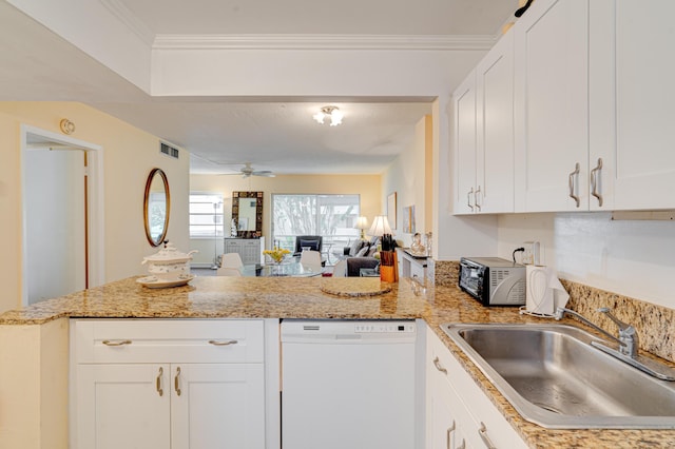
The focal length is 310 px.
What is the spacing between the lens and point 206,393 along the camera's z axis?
1.44m

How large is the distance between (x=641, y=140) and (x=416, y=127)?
323 cm

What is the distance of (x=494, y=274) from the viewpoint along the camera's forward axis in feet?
5.03

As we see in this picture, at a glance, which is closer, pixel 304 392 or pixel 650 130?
pixel 650 130

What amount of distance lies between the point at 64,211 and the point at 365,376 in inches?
132

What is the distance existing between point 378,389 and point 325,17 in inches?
76.9

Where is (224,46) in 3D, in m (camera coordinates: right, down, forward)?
(-0.70, -1.10, 1.92)

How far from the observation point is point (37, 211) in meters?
3.08

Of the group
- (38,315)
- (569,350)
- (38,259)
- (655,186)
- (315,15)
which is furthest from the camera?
(38,259)

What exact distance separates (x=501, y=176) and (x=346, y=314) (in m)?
0.94

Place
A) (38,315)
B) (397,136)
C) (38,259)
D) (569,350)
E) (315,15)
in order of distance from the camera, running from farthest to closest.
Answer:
(397,136) → (38,259) → (315,15) → (38,315) → (569,350)

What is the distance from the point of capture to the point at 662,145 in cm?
70

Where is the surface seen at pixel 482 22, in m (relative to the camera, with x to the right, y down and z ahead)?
(0.83, -1.16, 1.78)

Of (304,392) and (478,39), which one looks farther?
(478,39)

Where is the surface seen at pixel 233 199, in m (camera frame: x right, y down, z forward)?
(-2.67, -0.64, 8.01)

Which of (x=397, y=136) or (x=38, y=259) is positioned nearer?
(x=38, y=259)

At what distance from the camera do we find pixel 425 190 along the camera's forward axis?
3.40m

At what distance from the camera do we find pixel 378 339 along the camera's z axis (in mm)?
1444

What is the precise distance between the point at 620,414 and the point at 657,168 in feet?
2.46

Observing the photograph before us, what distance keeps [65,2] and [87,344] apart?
154 cm

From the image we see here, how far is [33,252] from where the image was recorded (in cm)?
313

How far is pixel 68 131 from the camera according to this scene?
2.79m

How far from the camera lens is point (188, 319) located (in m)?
1.45
